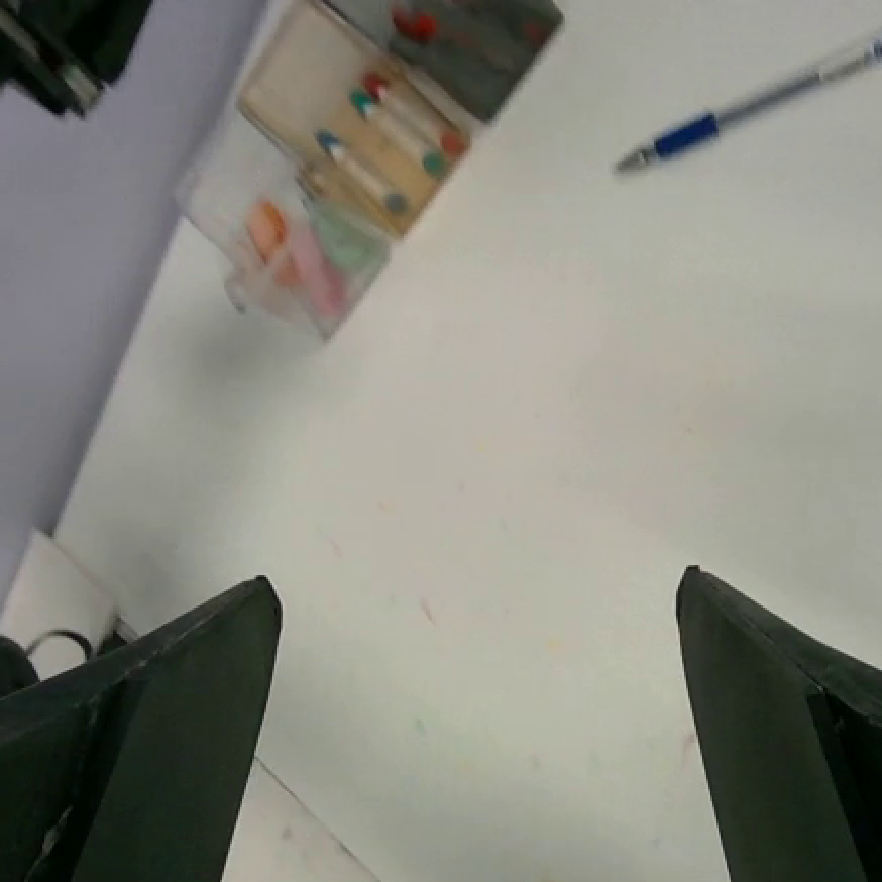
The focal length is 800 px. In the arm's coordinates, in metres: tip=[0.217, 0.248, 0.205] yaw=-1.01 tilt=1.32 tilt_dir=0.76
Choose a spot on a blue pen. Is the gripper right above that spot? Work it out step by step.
Blue pen: at (709, 126)
Spot straight below the gripper: (805, 691)
Offset right in the image ≈ 0.000 m
Offset up in the image ≈ 0.250 m
Image right, in the arm's axes = (cos(yaw), sin(yaw)) = (cos(-1.01), sin(-1.01)) = (0.532, -0.847)
Image up, in the arm's axes = (-sin(yaw), cos(yaw)) = (0.847, 0.532)
Move = offset right × image right + offset up × image up = 0.000 × (0.532, -0.847) + 0.250 × (0.847, 0.532) = (0.212, 0.133) m
Target = tip + move = (0.217, 0.248) + (0.212, 0.133) = (0.429, 0.381) m
Length of the move = √(0.212² + 0.133²) = 0.250 m
Lined up (within 0.02 m)? 0.250 ≥ 0.02, so no
